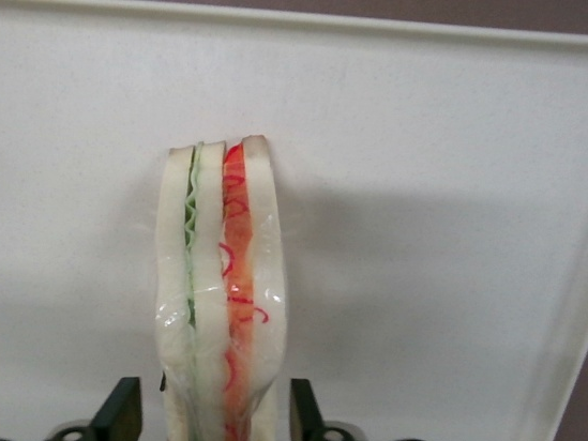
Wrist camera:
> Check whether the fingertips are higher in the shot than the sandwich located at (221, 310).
Nope
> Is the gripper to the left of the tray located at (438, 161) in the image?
Yep
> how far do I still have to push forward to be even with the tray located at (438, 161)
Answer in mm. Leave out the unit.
49
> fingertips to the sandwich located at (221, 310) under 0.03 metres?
Nope
